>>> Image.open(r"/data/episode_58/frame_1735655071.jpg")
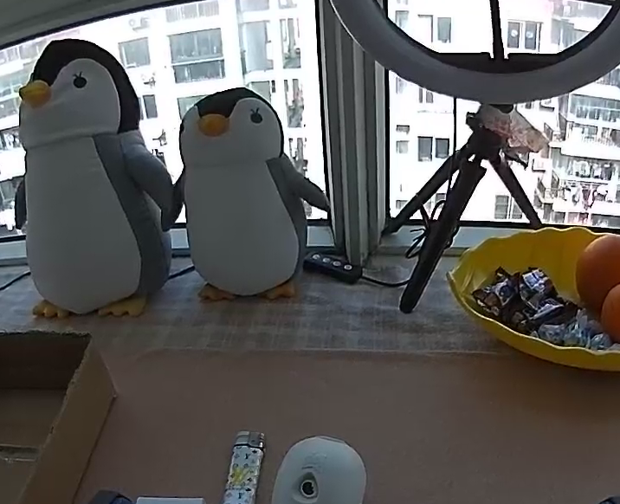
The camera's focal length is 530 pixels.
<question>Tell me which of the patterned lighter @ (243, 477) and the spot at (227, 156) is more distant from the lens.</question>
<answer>The spot at (227, 156).</answer>
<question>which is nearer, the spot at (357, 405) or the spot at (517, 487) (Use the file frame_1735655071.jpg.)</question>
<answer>The spot at (517, 487).</answer>
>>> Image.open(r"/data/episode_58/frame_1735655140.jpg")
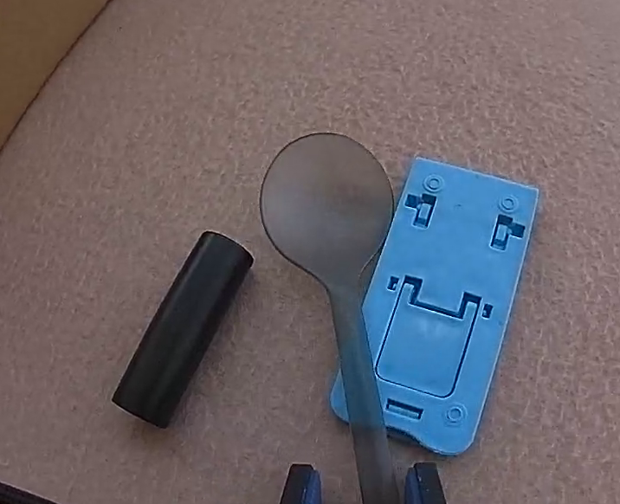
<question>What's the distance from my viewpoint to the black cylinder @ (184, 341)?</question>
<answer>Roughly 13.1cm.</answer>
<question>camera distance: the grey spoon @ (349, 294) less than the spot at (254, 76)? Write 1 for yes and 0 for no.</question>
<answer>1</answer>
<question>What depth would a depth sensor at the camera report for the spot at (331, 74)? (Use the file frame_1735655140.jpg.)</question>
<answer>Roughly 18.0cm.</answer>
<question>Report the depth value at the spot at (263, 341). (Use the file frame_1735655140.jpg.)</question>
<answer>Roughly 14.0cm.</answer>
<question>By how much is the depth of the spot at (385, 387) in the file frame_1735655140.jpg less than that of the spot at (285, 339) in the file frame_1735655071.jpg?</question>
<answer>37.5cm.</answer>
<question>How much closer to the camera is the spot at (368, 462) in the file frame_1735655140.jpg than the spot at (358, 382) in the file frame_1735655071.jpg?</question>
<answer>32.1cm.</answer>
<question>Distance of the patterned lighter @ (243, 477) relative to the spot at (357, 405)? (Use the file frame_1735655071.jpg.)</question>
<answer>Roughly 11.3cm.</answer>
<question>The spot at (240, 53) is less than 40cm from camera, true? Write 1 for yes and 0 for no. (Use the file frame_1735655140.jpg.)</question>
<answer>1</answer>
